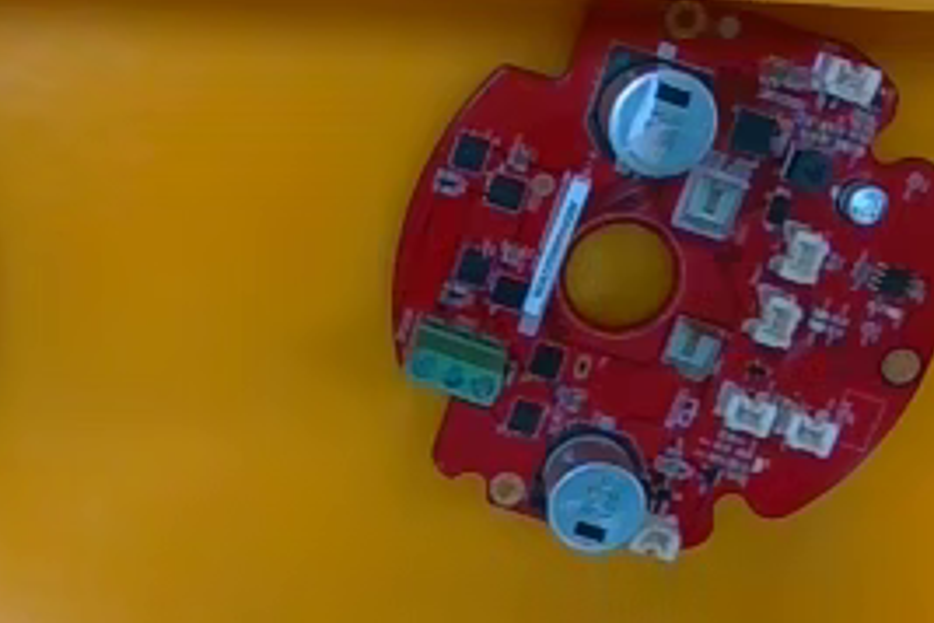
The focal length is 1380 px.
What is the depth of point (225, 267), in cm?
23.4
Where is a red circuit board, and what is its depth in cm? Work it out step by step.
Location: (757, 383)
Edges: (415, 196), (931, 352)
Apparent size = sqrt((931 - 415)^2 + (352 - 196)^2) = 539 px
True size ≈ 9.0 cm
Depth = focal length * true size / apparent size = 1380 * 9.0 / 539 = 23.0 cm
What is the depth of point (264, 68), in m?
0.222
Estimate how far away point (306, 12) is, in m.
0.219
